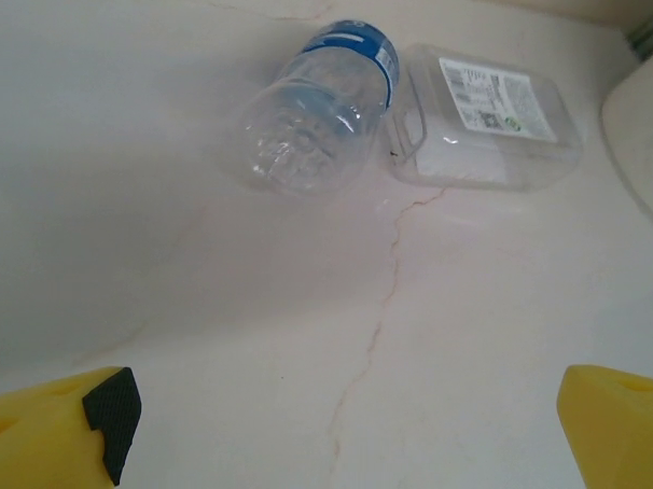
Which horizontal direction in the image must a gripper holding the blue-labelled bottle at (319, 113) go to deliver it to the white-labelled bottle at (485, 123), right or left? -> Right
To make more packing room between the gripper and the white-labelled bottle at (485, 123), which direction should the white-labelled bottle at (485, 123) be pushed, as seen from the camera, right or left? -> Right
